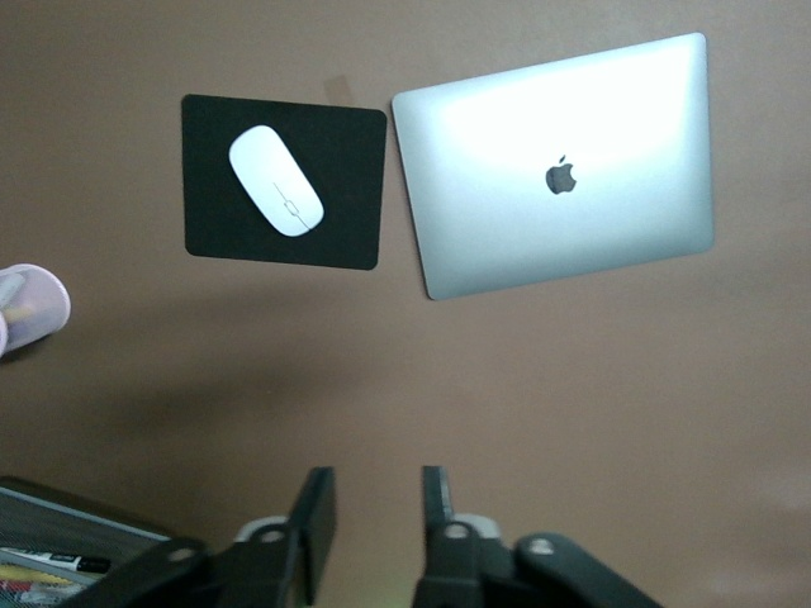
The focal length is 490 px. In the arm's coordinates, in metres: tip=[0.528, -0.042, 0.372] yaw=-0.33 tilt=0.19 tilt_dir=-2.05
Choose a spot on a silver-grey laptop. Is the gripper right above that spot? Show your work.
Silver-grey laptop: at (559, 170)
Where the gripper would land: (408, 272)
Gap right in the picture ≈ 0.153 m
Gap up in the picture ≈ 0.102 m
Picture right, in the arm's axes = (cos(yaw), sin(yaw)) = (cos(-0.33), sin(-0.33)) = (0.946, -0.324)
Picture up, in the arm's axes = (-sin(yaw), cos(yaw)) = (0.324, 0.946)
Move = gap right * picture right + gap up * picture up = 0.153 * (0.946, -0.324) + 0.102 * (0.324, 0.946) = (0.178, 0.047) m
New position = tip + move = (0.528, -0.042) + (0.178, 0.047) = (0.706, 0.005) m
Length of the move = sqrt(0.178^2 + 0.047^2) = 0.184 m
Lined up (within 0.02 m)? 0.184 >= 0.02, so no
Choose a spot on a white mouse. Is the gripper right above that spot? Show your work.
White mouse: at (274, 183)
Where the gripper would land: (408, 272)
Gap right in the picture ≈ -0.128 m
Gap up in the picture ≈ 0.097 m
Picture right, in the arm's axes = (cos(yaw), sin(yaw)) = (cos(-0.33), sin(-0.33)) = (0.946, -0.324)
Picture up, in the arm's axes = (-sin(yaw), cos(yaw)) = (0.324, 0.946)
Move = gap right * picture right + gap up * picture up = -0.128 * (0.946, -0.324) + 0.097 * (0.324, 0.946) = (-0.090, 0.133) m
New position = tip + move = (0.528, -0.042) + (-0.090, 0.133) = (0.438, 0.091) m
Length of the move = sqrt((-0.090)^2 + 0.133^2) = 0.161 m
Lined up (within 0.02 m)? 0.161 >= 0.02, so no
